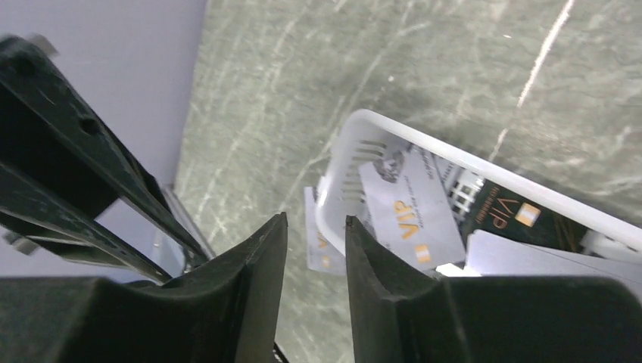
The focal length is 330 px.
(1) The white basket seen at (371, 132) on the left side of the tool? (yes/no)
Solution: no
(2) The grey-white card seen at (413, 221) on the left side of the tool? (yes/no)
Solution: no
(3) Along the approach direction, how far must the gripper still advance to reach the white basket in mm?
Solution: approximately 109mm
(4) Along the gripper's pointing direction, would the grey-white card seen at (413, 221) lie beyond a 73mm advance? (yes/no)
Solution: no
